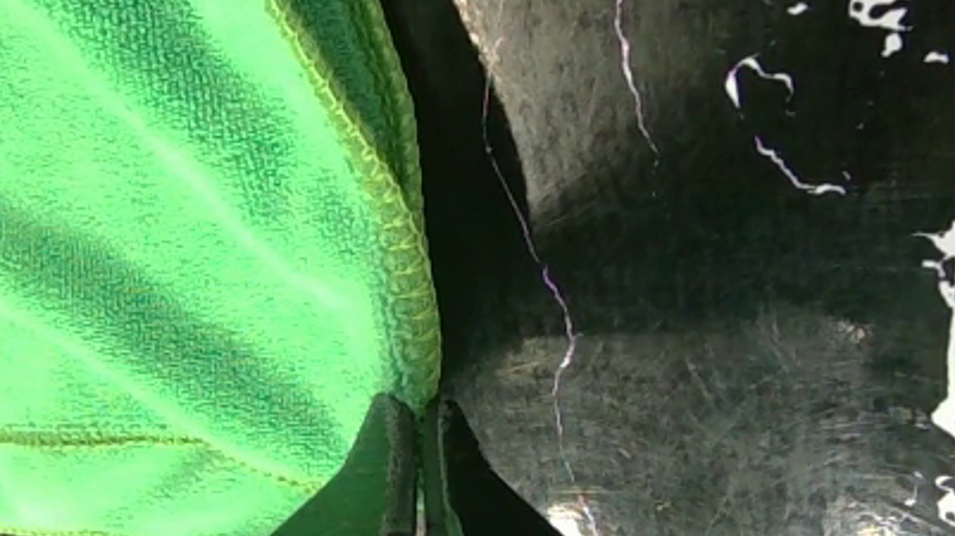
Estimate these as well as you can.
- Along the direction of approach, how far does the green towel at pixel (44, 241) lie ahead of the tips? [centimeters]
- Approx. 4.3cm.
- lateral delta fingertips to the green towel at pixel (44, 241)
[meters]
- For the green towel at pixel (44, 241): 0.073m to the left.
